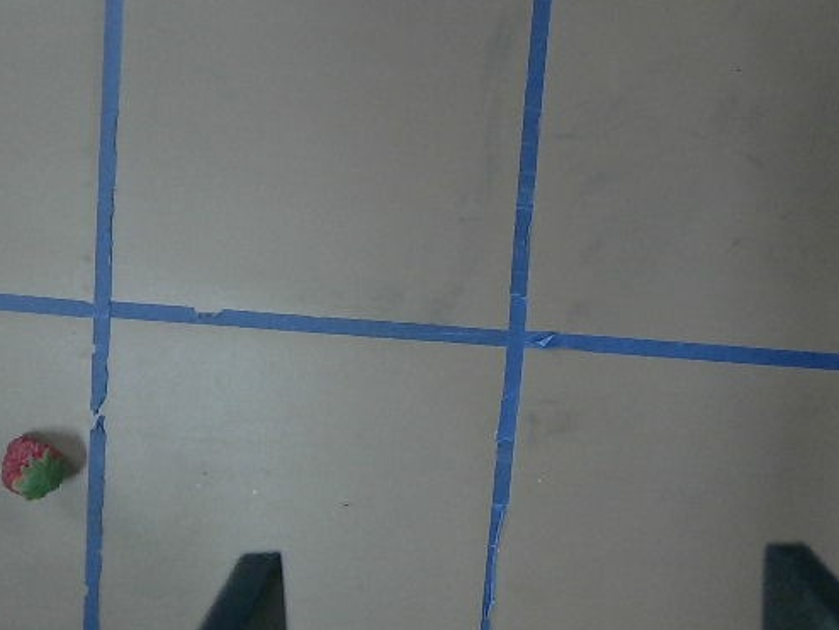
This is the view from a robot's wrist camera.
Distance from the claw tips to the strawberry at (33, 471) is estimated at 39 cm.
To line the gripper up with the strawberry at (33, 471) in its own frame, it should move 26 cm to the left and 8 cm down.
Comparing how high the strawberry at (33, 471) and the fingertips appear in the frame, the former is higher.
